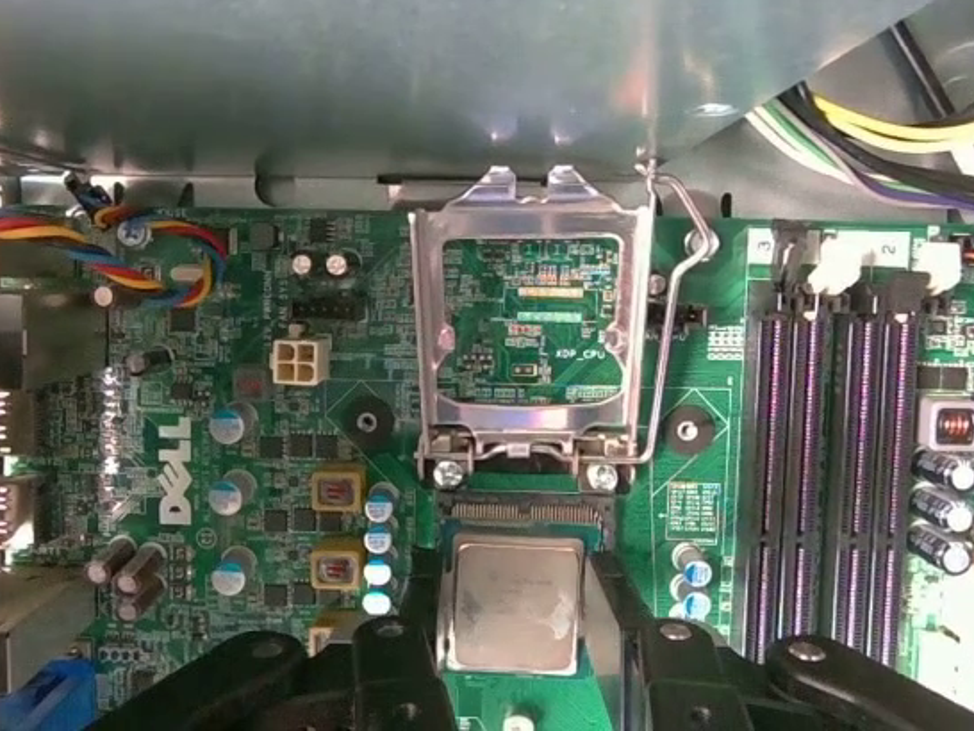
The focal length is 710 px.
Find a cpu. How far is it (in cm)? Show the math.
Location: (511, 607)
Endpoints: (513, 673), (518, 538)
Apparent size = √((518 − 513)² + (673 − 538)²) = 135 px
True size ≈ 3.2 cm
Distance from the camera = focal length × true size ÷ apparent size = 710 × 3.2 ÷ 135 = 16.8 cm
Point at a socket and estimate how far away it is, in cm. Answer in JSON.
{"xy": [523, 514], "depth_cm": 16.3}
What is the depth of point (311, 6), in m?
0.061
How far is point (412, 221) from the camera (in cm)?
13.9
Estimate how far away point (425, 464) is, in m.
0.165
